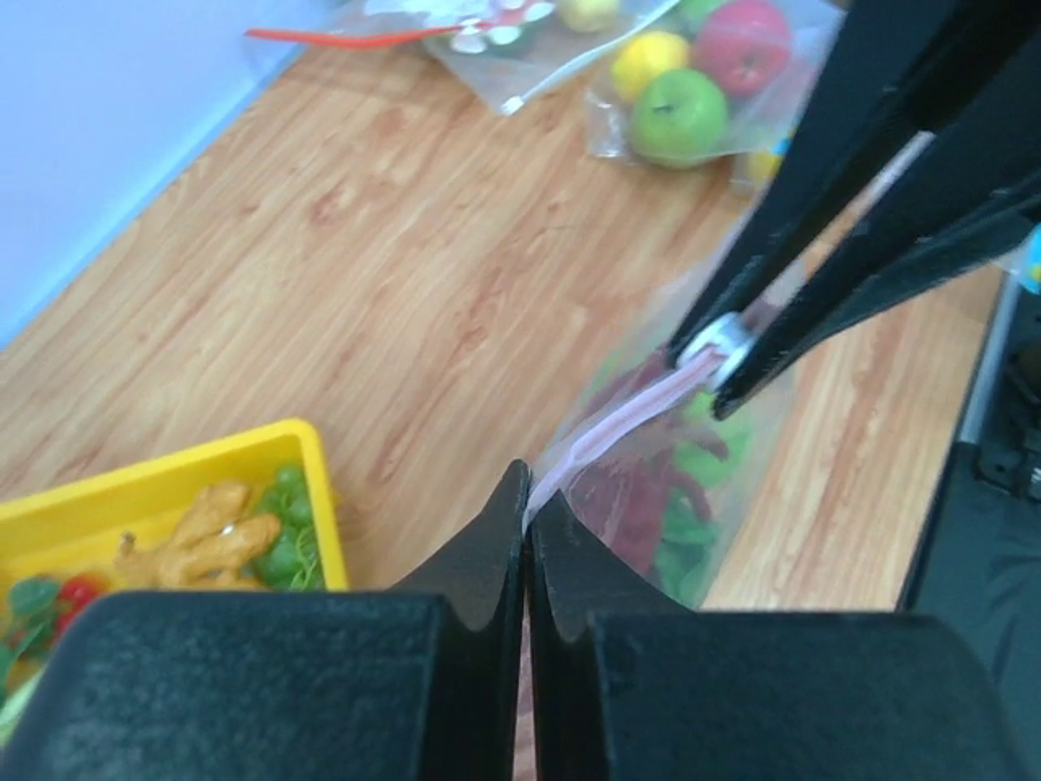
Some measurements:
Sorting items by how far they are from the camera, farthest first, does the round green fruit at (680, 114) come after the pale pink zip strip?
No
Treating the image as a 2D array with row 0 at the bottom, is the pale pink zip strip in a lower-numbered row than the round green fruit at (680, 114)?
Yes
Which side edge of the image, left or right, would the round green fruit at (680, 114) reach first if pushed sideways along the shortest route out?
Right
Gust hitting the round green fruit at (680, 114) on its outward-facing side: would it move left or right in the photo?
Left
